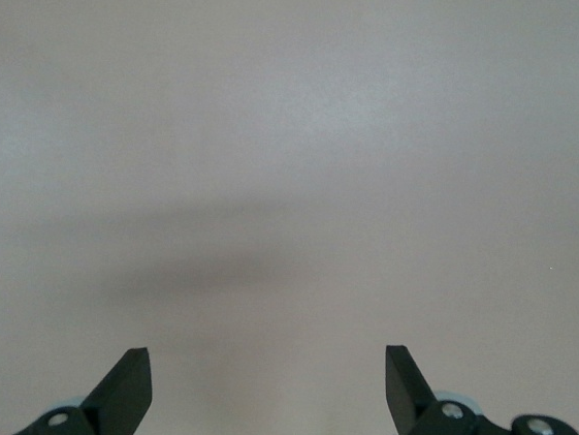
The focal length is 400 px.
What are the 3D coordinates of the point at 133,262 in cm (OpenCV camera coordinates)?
(-24.1, 7.0, 62.1)

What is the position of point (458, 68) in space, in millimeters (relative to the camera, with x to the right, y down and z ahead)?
(247, -217, 571)

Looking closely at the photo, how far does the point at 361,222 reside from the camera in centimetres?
61.1

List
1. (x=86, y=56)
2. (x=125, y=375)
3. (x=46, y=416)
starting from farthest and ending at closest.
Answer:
1. (x=86, y=56)
2. (x=125, y=375)
3. (x=46, y=416)

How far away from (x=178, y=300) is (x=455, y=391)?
47.9 centimetres

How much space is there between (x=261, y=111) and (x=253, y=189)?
11.6cm

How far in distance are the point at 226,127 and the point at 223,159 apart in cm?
4.7

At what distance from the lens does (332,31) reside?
0.561 metres

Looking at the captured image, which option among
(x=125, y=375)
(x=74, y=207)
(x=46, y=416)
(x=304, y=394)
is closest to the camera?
(x=46, y=416)

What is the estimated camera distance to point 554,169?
59.8 cm

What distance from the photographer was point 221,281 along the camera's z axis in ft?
2.056

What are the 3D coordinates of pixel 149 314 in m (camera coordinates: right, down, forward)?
(-0.222, 0.153, 0.635)

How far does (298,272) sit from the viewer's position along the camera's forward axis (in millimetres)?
625

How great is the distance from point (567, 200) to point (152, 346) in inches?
27.18

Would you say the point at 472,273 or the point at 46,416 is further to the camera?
the point at 472,273

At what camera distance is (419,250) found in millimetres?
619

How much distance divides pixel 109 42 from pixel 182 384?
0.536 metres

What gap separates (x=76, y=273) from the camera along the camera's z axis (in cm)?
62.3

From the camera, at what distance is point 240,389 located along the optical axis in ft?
2.162

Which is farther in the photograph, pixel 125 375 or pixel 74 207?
pixel 74 207

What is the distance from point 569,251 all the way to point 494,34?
354 mm

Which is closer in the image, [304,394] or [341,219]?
[341,219]

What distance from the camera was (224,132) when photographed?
0.587 meters
